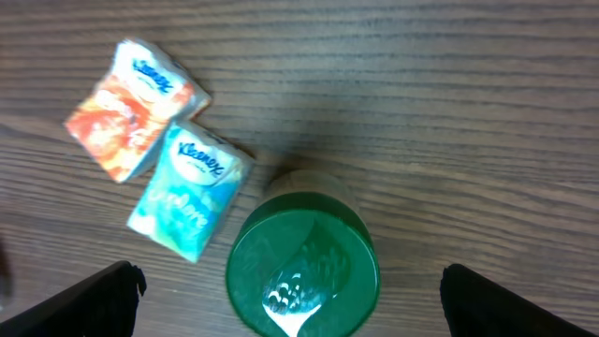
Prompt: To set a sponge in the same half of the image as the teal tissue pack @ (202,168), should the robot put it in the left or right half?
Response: left

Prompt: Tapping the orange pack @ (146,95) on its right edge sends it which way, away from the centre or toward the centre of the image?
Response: away from the centre

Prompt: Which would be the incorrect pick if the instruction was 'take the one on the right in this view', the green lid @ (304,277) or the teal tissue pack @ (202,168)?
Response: the teal tissue pack

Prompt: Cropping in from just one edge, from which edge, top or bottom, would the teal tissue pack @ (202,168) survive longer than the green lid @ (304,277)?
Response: bottom

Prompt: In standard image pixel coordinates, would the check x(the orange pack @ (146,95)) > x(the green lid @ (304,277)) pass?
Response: no

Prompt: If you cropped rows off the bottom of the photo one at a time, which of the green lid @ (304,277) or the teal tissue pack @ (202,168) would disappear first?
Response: the green lid

